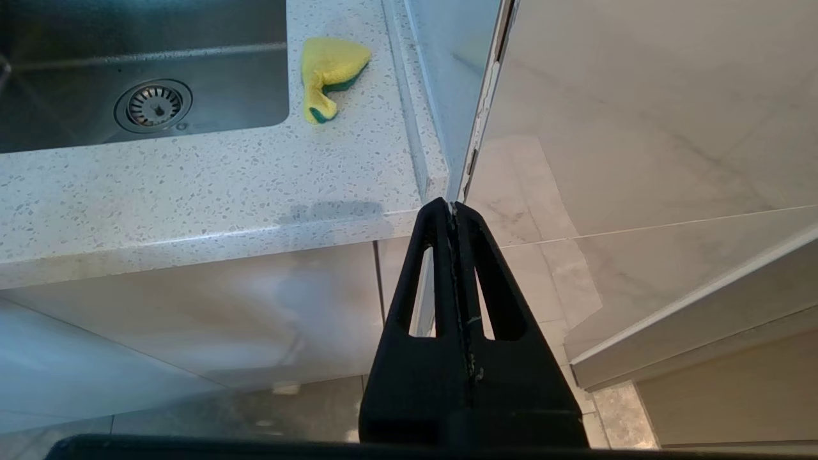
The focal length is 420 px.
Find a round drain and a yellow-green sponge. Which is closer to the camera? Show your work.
Round drain: at (154, 104), depth ≈ 63.4 cm
Yellow-green sponge: at (333, 58), depth ≈ 35.5 cm
Depths: 35.5 < 63.4
Closer: yellow-green sponge
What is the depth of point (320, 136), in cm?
33.8
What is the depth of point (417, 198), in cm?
31.3
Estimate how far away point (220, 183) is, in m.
0.315
